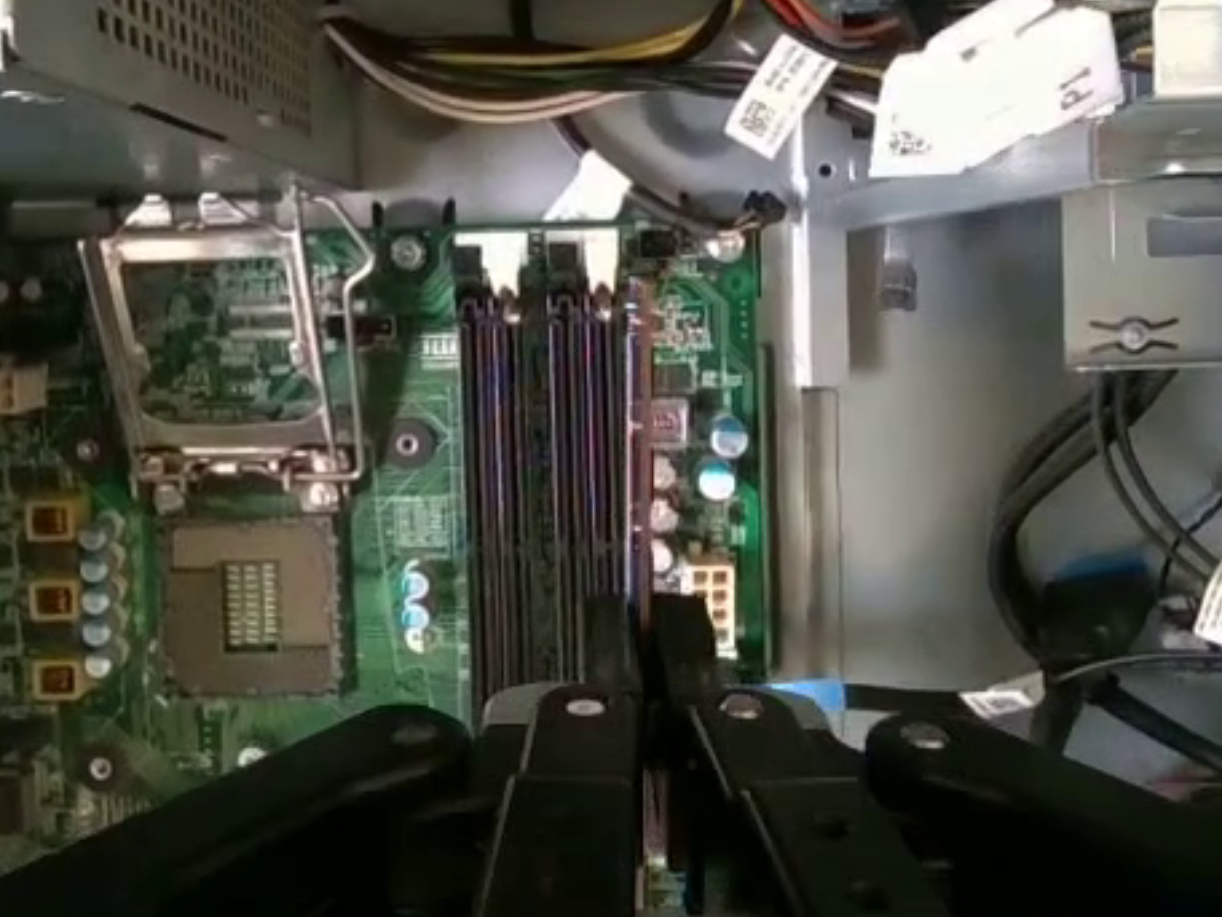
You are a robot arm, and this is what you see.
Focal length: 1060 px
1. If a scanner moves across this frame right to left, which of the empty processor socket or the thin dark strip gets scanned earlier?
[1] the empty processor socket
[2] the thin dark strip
2
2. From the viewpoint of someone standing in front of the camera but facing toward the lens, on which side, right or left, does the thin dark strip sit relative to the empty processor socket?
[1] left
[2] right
1
